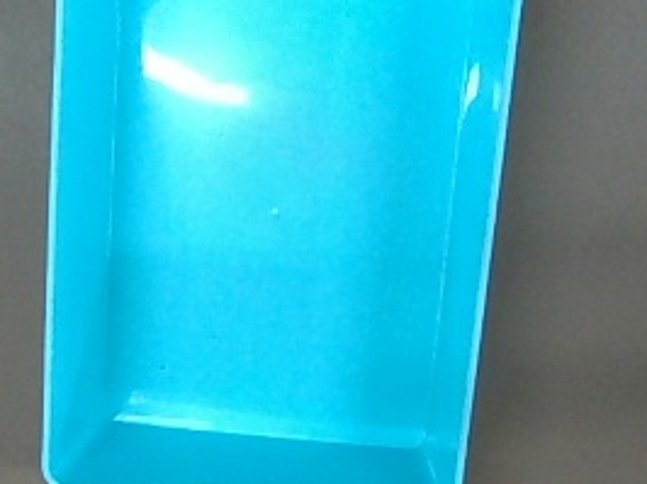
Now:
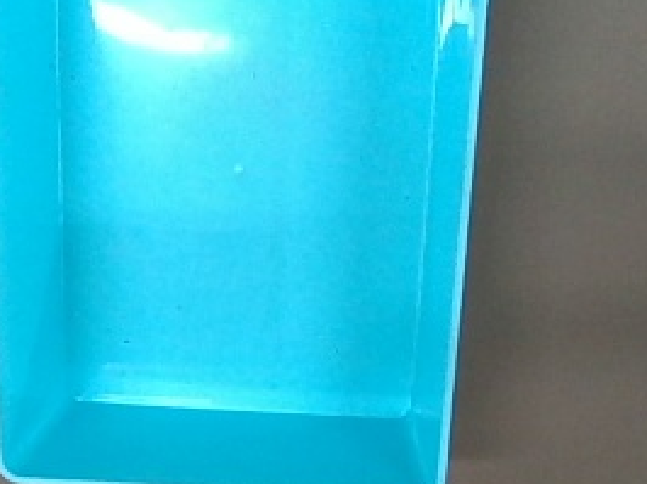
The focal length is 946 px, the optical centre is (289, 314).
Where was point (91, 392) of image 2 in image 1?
[126, 413]
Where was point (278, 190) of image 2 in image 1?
[311, 233]
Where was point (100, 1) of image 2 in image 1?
[157, 54]
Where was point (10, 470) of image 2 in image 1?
[56, 479]
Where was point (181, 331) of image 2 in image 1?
[214, 360]
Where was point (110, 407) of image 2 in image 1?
[144, 427]
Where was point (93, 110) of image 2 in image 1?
[145, 153]
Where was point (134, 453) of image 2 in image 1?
[169, 470]
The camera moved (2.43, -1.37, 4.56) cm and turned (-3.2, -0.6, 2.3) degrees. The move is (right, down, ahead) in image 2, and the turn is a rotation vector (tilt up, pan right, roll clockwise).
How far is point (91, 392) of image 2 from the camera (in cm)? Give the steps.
Match in image 1: (126, 413)
Lens distortion: small
Corrected for the turn = (126, 413) rotated by (3.2, 0.6, -2.3) degrees = (140, 366)
Disparity in x = 140 − 91 = 49 px
Pixels from centre = 140 − 289 = -149 px
Depth = (focal length × move right − pixels from centre × move ahead) / disparity = (946 × 2.43 − (-149) × 4.56) / 49 = (2298.78 − (-679.44)) / 49 = 2978.22 / 49 = 60.8 cm
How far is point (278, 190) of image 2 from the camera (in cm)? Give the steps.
Match in image 1: (311, 233)
Lens distortion: small
Corrected for the turn = (311, 233) rotated by (3.2, 0.6, -2.3) degrees = (317, 178)
Disparity in x = 317 − 278 = 39 px
Pixels from centre = 317 − 289 = 28 px
Depth = (focal length × move right − pixels from centre × move ahead) / disparity = (946 × 2.43 − 28 × 4.56) / 39 = (2298.78 − 127.68) / 39 = 2171.1 / 39 = 55.7 cm
